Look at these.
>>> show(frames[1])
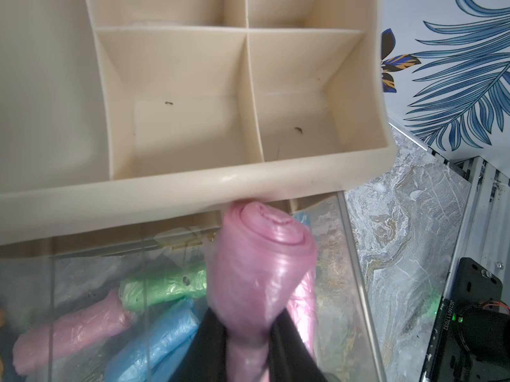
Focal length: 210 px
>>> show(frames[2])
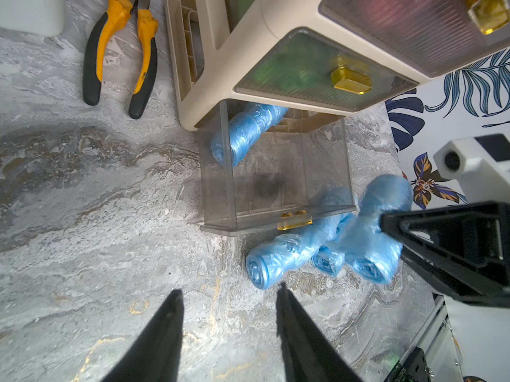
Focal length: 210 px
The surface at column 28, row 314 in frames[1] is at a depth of 25.2cm.
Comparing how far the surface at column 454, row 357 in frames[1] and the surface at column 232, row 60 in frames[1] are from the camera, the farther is the surface at column 454, row 357 in frames[1].
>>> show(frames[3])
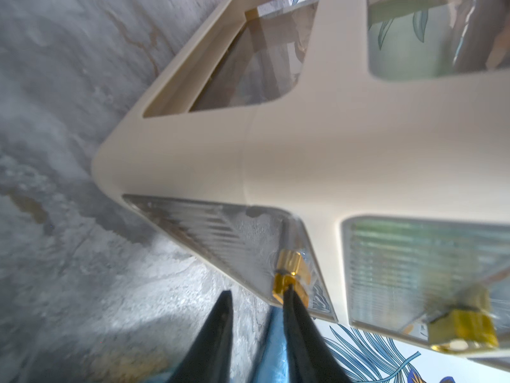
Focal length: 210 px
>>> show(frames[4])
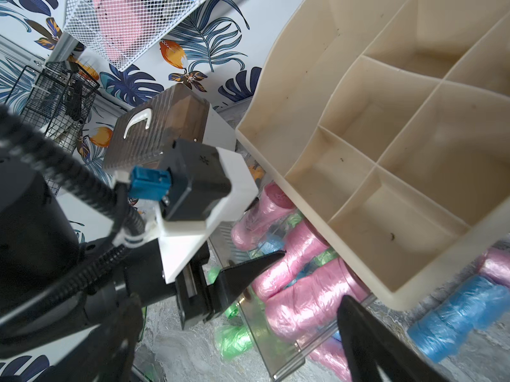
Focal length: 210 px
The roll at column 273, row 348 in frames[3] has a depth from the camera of 23.5cm.
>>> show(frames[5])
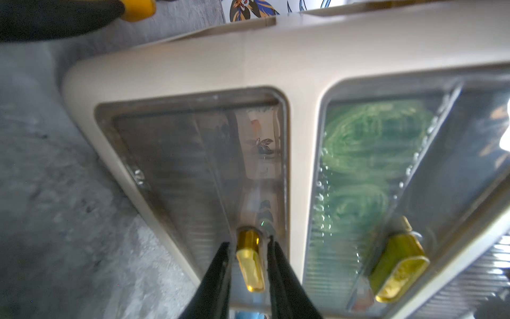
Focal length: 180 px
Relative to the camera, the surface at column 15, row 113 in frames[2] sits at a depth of 13.9cm.
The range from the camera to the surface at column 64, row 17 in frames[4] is 34.3cm.
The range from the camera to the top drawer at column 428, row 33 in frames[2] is 13.6cm.
